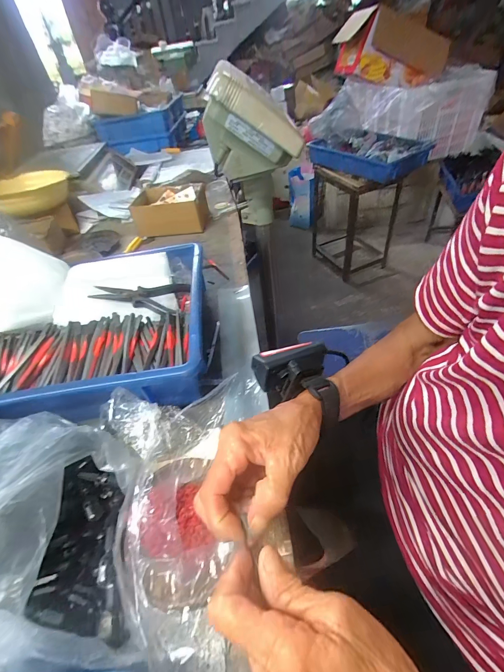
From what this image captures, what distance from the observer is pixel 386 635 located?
0.17 meters

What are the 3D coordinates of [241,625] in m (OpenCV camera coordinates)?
(-0.005, 0.142, 0.159)

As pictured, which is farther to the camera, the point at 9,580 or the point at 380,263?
the point at 380,263

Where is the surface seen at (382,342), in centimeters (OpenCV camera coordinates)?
(14.5, 0.7, 35.9)

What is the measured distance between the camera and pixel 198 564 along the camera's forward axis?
0.26 meters

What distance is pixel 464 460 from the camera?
0.25 m

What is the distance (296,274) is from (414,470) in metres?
1.29

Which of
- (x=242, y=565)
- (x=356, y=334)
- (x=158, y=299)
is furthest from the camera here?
(x=356, y=334)

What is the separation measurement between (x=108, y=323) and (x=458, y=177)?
1.47 metres

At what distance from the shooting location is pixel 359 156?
47.19 inches

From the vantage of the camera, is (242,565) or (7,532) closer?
(242,565)

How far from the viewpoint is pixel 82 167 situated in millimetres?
1063

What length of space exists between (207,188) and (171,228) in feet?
0.55

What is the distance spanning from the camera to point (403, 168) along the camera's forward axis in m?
1.21

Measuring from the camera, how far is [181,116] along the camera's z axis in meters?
1.36

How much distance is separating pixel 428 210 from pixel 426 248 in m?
0.21

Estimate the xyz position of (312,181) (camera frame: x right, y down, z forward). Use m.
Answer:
(0.325, -0.826, 1.733)

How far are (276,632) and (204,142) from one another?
1.51m

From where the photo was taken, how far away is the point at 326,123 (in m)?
1.30

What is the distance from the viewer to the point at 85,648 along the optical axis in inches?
8.02

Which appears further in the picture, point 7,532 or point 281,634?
point 7,532

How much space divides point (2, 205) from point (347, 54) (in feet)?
5.33

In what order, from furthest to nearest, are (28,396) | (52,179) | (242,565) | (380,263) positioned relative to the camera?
1. (380,263)
2. (52,179)
3. (28,396)
4. (242,565)
